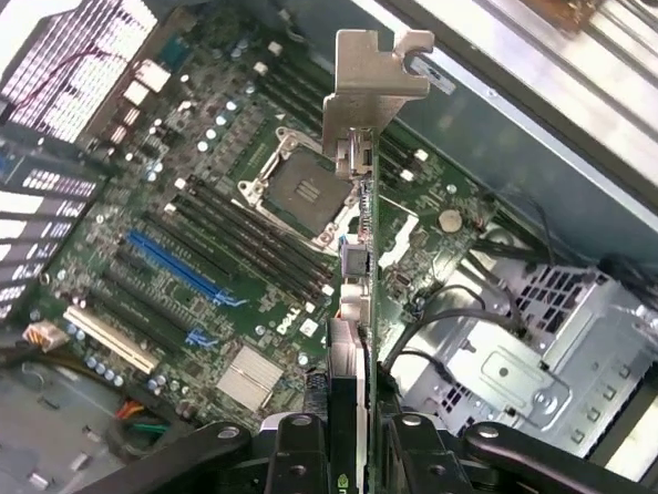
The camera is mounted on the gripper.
distance from camera to the spot at column 58, row 6 (inches): 9
viewer distance to the spot at column 111, row 225 (inches): 15
camera-to-spot at column 298, row 450 distance (inches): 4
the spot at column 2, row 19 depth estimate (inches): 9
3D dist the spot at column 181, row 339 to the spot at column 111, row 225 (inches): 4
the spot at column 181, row 339 depth (inches): 15
distance from camera to the spot at column 449, row 214 (inches): 15
real distance the spot at column 449, row 214 to the spot at column 58, row 6 (inches): 12
